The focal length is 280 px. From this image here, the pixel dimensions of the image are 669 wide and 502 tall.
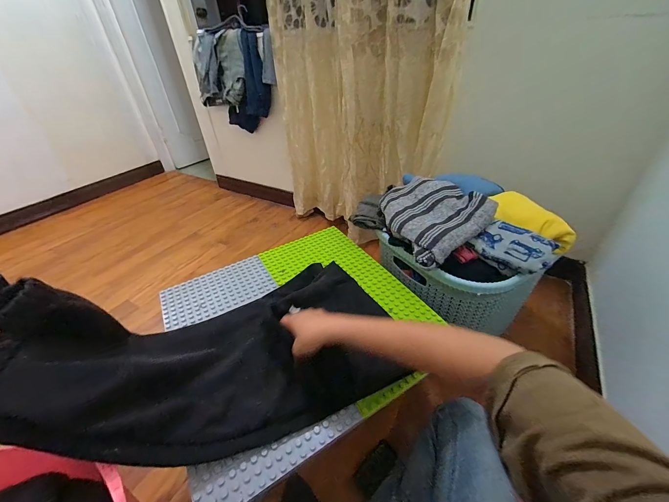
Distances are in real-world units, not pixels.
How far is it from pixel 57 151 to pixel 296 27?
65.00 inches

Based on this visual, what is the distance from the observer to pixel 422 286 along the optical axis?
709 millimetres

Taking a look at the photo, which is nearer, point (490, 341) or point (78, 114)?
point (490, 341)

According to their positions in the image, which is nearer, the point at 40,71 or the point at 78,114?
the point at 40,71

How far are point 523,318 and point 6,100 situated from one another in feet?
8.69

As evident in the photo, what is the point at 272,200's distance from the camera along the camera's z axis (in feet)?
5.48

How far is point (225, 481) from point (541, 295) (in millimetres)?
1058

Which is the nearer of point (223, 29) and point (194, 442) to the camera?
point (194, 442)

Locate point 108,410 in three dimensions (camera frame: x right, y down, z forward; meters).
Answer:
(-0.288, 0.203, 0.363)

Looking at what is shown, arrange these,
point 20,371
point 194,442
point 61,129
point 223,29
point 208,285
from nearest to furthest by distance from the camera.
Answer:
1. point 20,371
2. point 194,442
3. point 208,285
4. point 223,29
5. point 61,129

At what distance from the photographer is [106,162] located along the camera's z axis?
73.16 inches

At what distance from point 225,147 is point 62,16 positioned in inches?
41.30

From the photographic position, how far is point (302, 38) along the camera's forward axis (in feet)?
3.45

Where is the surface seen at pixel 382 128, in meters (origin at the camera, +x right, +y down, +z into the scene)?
(0.175, -0.443, 1.033)

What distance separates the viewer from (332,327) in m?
0.39

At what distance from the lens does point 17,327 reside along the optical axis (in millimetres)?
316

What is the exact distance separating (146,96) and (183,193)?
2.248ft

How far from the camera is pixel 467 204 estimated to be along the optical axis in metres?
0.70

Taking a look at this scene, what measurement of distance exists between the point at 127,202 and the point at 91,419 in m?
1.83

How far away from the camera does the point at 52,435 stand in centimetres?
30.7

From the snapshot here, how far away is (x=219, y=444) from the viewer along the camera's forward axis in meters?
0.41

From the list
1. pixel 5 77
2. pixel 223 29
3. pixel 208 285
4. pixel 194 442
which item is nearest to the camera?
pixel 194 442

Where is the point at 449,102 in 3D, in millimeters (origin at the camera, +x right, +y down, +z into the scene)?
(336, -436, 833)
